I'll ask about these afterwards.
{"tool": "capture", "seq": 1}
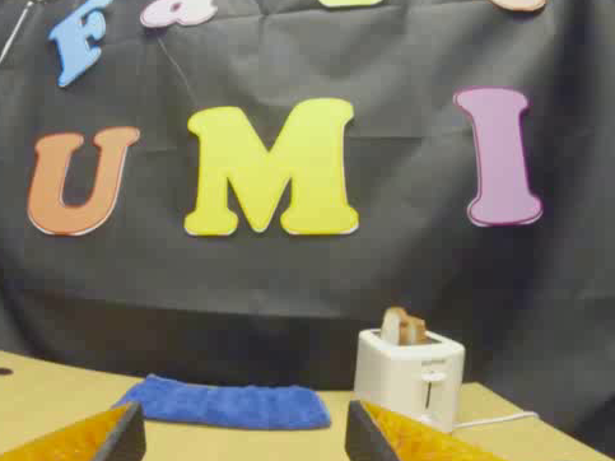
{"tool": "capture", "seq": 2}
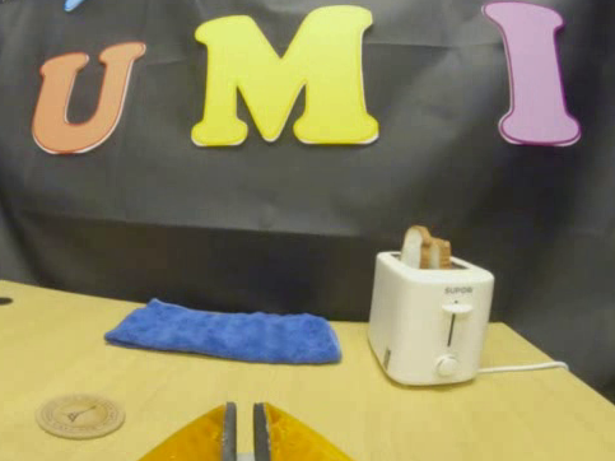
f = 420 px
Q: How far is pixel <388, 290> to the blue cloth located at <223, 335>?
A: Roughly 25.6 cm.
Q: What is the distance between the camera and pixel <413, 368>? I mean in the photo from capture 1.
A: Roughly 50.5 cm from the viewpoint.
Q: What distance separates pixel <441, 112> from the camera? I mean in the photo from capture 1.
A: 74.5 cm from the camera.
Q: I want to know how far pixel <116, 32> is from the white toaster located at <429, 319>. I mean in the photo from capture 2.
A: Approximately 93.5 cm.
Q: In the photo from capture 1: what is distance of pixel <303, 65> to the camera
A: Somewhere near 83.1 cm.
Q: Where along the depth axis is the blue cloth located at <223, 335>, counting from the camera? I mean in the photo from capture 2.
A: Depth: 58.4 cm.
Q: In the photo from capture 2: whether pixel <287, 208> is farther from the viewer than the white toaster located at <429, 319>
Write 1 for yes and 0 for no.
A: 1
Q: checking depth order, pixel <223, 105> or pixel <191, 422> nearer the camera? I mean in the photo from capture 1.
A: That would be pixel <191, 422>.
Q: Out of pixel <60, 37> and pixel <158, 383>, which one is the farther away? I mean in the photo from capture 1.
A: Pixel <60, 37>, it's more distant.
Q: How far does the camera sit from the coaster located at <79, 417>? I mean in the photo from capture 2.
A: The coaster located at <79, 417> sits about 32.0 cm away.
